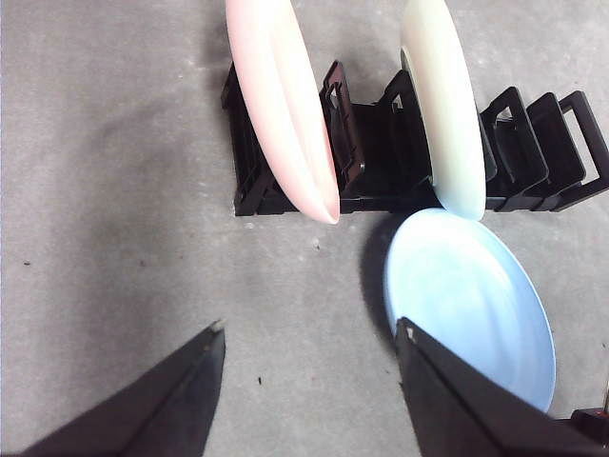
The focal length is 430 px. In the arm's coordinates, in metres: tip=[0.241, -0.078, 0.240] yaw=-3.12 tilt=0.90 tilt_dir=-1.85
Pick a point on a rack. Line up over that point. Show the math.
Rack: pixel (381, 157)
Where the gripper would land: (204, 407)
Gap right in the image ~ 0.141 m
Gap up in the image ~ 0.229 m
Image right, in the arm's axes = (cos(yaw), sin(yaw)) = (cos(-3.12), sin(-3.12)) = (-1.000, -0.022)
Image up, in the arm's axes = (-sin(yaw), cos(yaw)) = (0.022, -1.000)
Move = gap right * image right + gap up * image up = 0.141 * (-1.000, -0.022) + 0.229 * (0.022, -1.000) = (-0.136, -0.232) m
New position = tip + move = (0.241, -0.078) + (-0.136, -0.232) = (0.105, -0.310) m
Length of the move = sqrt((-0.136)**2 + (-0.232)**2) = 0.269 m
Already lined up (within 0.02 m)? 0.269 >= 0.02, so no
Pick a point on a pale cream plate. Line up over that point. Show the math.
Pale cream plate: pixel (442, 106)
Where the gripper would land: (204, 407)
Gap right in the image ~ 0.117 m
Gap up in the image ~ 0.179 m
Image right, in the arm's axes = (cos(yaw), sin(yaw)) = (cos(-3.12), sin(-3.12)) = (-1.000, -0.022)
Image up, in the arm's axes = (-sin(yaw), cos(yaw)) = (0.022, -1.000)
Move = gap right * image right + gap up * image up = 0.117 * (-1.000, -0.022) + 0.179 * (0.022, -1.000) = (-0.113, -0.182) m
New position = tip + move = (0.241, -0.078) + (-0.113, -0.182) = (0.128, -0.260) m
Length of the move = sqrt((-0.113)**2 + (-0.182)**2) = 0.214 m
Already lined up (within 0.02 m)? 0.214 >= 0.02, so no
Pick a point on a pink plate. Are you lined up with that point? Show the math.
Pink plate: pixel (281, 106)
Where the gripper would land: (204, 407)
Gap right in the image ~ 0.004 m
Gap up in the image ~ 0.140 m
Image right, in the arm's axes = (cos(yaw), sin(yaw)) = (cos(-3.12), sin(-3.12)) = (-1.000, -0.022)
Image up, in the arm's axes = (-sin(yaw), cos(yaw)) = (0.022, -1.000)
Move = gap right * image right + gap up * image up = 0.004 * (-1.000, -0.022) + 0.140 * (0.022, -1.000) = (-0.001, -0.140) m
New position = tip + move = (0.241, -0.078) + (-0.001, -0.140) = (0.240, -0.218) m
Length of the move = sqrt((-0.001)**2 + (-0.140)**2) = 0.140 m
Lined up (within 0.02 m)? 0.140 >= 0.02, so no
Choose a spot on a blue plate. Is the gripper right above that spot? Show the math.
Blue plate: pixel (476, 296)
Where the gripper would land: (204, 407)
Gap right in the image ~ 0.252 m
Gap up in the image ~ 0.110 m
Image right, in the arm's axes = (cos(yaw), sin(yaw)) = (cos(-3.12), sin(-3.12)) = (-1.000, -0.022)
Image up, in the arm's axes = (-sin(yaw), cos(yaw)) = (0.022, -1.000)
Move = gap right * image right + gap up * image up = 0.252 * (-1.000, -0.022) + 0.110 * (0.022, -1.000) = (-0.250, -0.116) m
New position = tip + move = (0.241, -0.078) + (-0.250, -0.116) = (-0.009, -0.194) m
Length of the move = sqrt((-0.250)**2 + (-0.116)**2) = 0.276 m
Lined up (within 0.02 m)? 0.276 >= 0.02, so no
